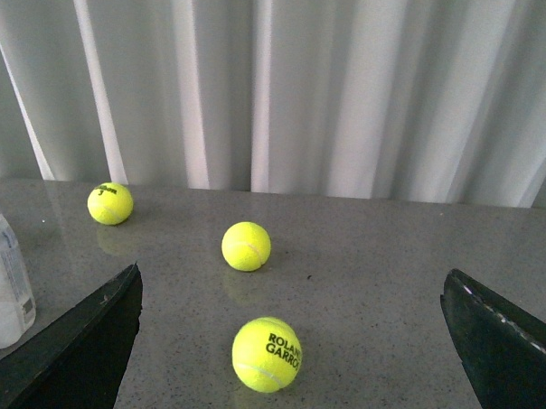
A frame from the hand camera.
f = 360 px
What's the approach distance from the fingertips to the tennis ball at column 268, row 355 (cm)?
13.2

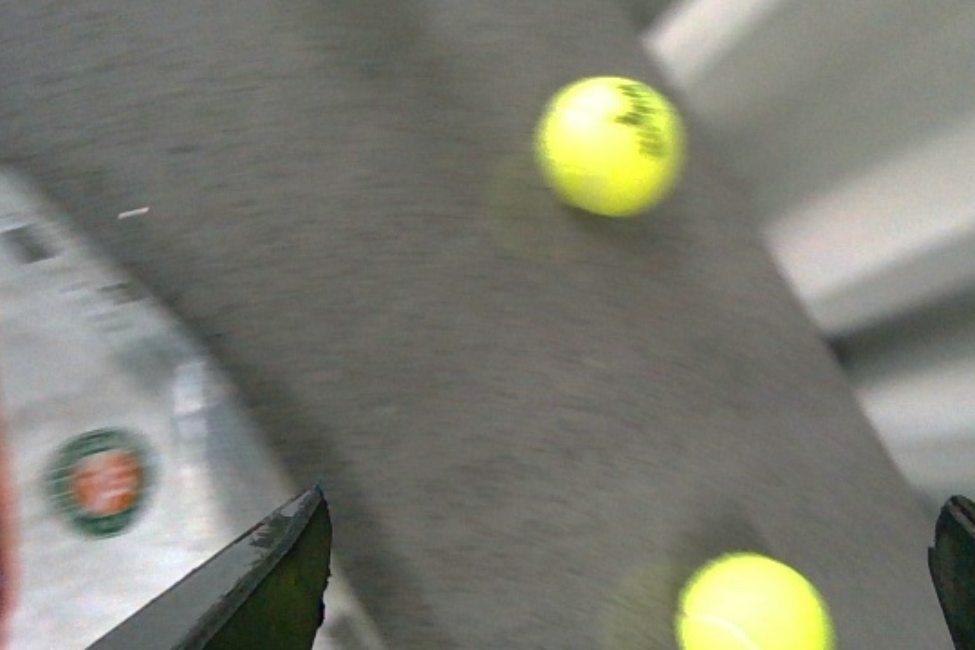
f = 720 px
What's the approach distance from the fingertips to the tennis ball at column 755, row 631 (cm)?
12.5

